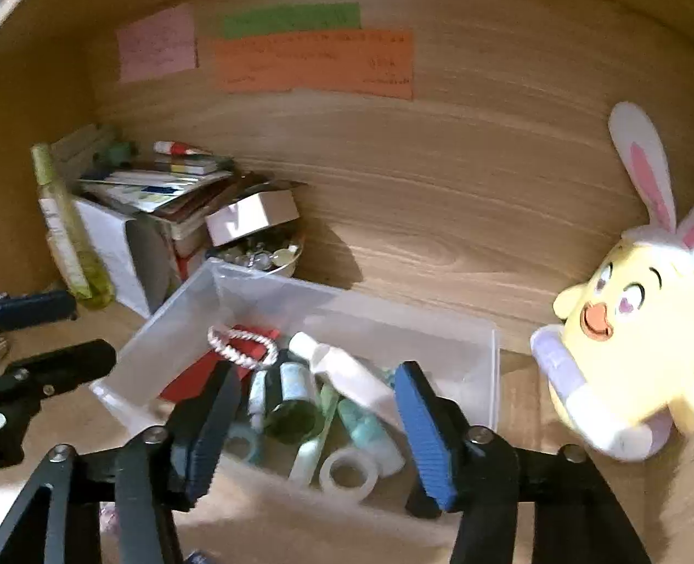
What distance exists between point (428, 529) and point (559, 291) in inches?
11.07

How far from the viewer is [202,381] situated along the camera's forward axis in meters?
0.25

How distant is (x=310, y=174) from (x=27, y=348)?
0.41 metres

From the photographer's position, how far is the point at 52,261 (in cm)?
36.7

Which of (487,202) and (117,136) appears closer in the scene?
(487,202)

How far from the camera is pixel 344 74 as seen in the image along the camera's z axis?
268mm

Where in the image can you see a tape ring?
(349, 473)

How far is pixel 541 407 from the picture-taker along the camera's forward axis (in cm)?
26.2

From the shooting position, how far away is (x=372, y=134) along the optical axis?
0.972 feet

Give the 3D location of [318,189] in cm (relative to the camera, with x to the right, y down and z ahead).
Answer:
(-2.9, -9.9, 35.0)

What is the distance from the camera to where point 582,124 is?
0.22 metres

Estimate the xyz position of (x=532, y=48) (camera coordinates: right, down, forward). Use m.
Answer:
(0.157, -0.189, 0.196)

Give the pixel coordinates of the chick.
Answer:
(644, 327)

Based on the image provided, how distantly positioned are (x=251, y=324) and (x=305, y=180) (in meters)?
0.16

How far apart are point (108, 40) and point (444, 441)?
1.827ft

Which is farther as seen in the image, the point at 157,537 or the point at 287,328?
the point at 287,328

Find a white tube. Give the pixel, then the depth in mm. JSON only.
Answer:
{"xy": [349, 371], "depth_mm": 266}

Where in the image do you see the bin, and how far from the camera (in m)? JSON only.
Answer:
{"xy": [430, 317], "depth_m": 0.253}

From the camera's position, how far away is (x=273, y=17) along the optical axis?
0.808 feet

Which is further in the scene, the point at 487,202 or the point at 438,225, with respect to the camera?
the point at 438,225

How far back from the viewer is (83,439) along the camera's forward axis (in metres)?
0.21
